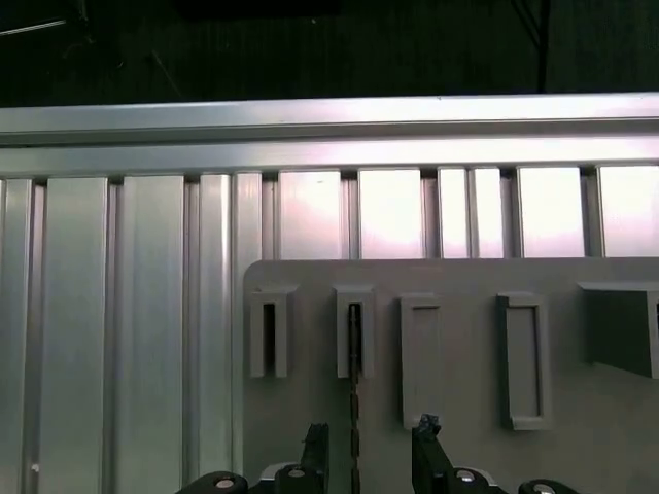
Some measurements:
| camera depth of the spot at (375, 448) (metres) | 0.189 |
| distance from the spot at (324, 399) to the grey fixture at (588, 453) (metres) | 0.126 |
| the grey fixture at (588, 453) depth from viewpoint (metres) | 0.189 |
| the spot at (561, 401) to the spot at (252, 272) dist (metres) | 0.158 |
| proximity winner the spot at (242, 29) vs the spot at (252, 272) | spot at (252, 272) |
